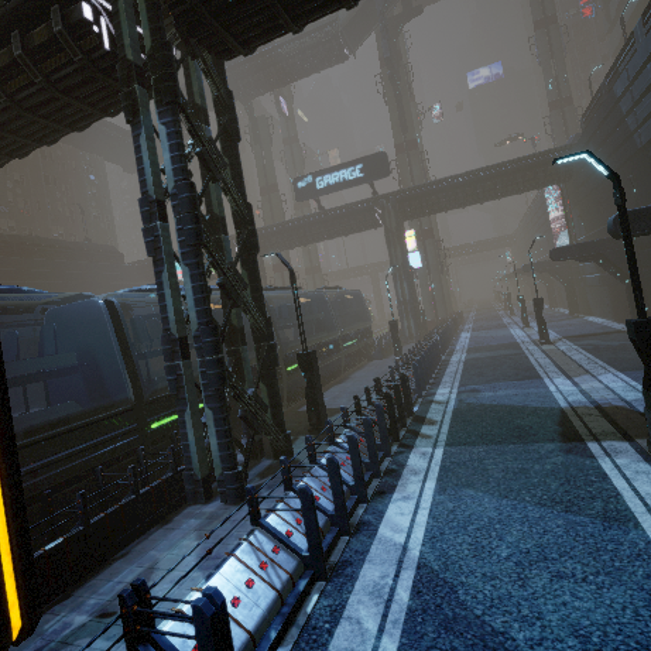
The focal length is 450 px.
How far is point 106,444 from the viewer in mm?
9214

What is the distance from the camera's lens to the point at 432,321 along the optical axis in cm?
4636

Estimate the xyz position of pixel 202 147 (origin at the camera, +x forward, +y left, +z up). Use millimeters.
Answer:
(9846, 2809, 4032)

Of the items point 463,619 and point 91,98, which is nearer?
point 463,619

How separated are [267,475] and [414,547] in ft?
15.6

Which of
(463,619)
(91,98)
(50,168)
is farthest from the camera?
(50,168)

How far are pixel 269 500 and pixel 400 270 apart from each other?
32.8 m

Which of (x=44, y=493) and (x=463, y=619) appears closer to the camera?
(x=463, y=619)

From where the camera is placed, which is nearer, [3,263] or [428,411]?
[428,411]

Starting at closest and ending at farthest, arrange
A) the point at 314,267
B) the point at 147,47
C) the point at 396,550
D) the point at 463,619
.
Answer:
1. the point at 463,619
2. the point at 396,550
3. the point at 147,47
4. the point at 314,267

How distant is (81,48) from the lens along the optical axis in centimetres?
945

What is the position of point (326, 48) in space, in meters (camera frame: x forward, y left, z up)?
(42.63, 0.04, 26.50)

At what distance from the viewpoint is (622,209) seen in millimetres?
8573

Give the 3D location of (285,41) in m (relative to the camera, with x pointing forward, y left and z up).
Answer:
(42.37, 3.95, 27.30)

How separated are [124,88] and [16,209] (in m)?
44.5

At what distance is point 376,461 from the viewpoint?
955 cm

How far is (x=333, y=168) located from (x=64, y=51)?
27.6m

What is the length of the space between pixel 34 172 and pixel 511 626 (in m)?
57.3

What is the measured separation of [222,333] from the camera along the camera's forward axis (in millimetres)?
9503

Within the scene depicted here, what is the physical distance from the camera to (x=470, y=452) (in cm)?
1046

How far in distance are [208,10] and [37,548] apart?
10.9 metres

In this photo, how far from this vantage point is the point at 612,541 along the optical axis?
6434 millimetres

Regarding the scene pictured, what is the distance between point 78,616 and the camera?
19.7 feet
